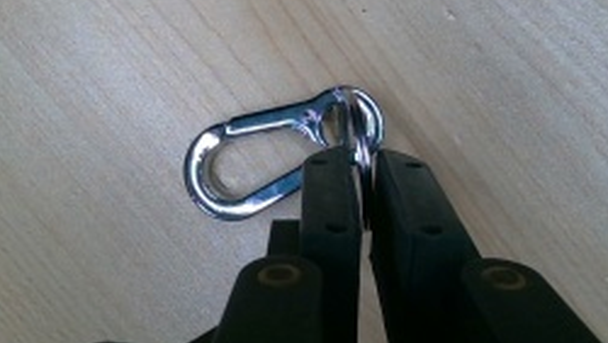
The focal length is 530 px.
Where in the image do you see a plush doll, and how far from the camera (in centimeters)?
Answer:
I can't find the plush doll in this picture.
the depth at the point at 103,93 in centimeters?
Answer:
13.0 cm
